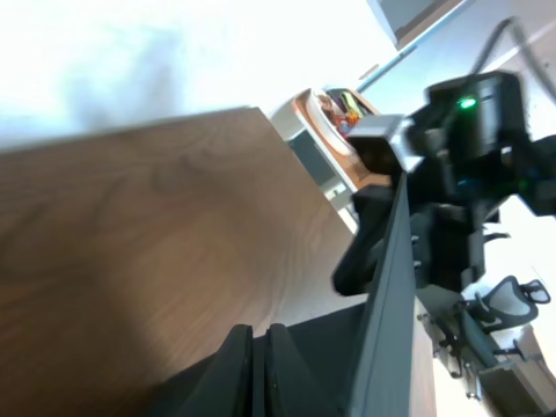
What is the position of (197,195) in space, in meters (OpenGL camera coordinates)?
(-0.126, 0.021, -0.582)

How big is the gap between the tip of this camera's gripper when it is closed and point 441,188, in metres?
0.229

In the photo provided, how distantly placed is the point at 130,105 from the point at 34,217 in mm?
235

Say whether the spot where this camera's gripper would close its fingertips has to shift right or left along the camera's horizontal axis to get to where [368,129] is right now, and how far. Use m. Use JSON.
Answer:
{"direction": "right", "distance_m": 0.072}

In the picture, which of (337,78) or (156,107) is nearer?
(156,107)

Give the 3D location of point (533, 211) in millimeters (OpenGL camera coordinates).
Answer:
(207, -2, -315)

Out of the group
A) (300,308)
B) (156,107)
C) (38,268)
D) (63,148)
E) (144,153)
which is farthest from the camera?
(300,308)

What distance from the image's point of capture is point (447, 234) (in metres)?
0.283

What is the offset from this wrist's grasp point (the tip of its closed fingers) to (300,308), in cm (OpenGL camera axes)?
(4.4, -13.5, -54.1)

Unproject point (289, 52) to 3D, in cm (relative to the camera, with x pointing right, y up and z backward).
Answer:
(2.5, 37.4, -90.5)

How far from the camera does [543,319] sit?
3121 millimetres

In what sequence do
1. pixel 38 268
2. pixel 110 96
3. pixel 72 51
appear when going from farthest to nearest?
pixel 110 96, pixel 72 51, pixel 38 268

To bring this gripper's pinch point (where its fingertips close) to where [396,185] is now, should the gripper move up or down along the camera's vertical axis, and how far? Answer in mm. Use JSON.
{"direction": "up", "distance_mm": 51}

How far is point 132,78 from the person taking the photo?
1.610 feet

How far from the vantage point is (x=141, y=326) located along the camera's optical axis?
0.383 metres

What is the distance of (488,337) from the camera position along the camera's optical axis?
3.364 meters

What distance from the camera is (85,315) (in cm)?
34.0

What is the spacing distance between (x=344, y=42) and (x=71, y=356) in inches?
43.91

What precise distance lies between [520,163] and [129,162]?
0.443 m

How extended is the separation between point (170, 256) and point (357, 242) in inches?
10.80

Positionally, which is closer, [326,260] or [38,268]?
[38,268]

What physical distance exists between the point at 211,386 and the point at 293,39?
0.905 meters

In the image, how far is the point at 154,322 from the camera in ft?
1.303

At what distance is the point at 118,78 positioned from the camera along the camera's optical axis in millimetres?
465

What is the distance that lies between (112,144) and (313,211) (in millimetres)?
530

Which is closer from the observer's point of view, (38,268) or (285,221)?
(38,268)

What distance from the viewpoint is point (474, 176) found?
12.82 inches
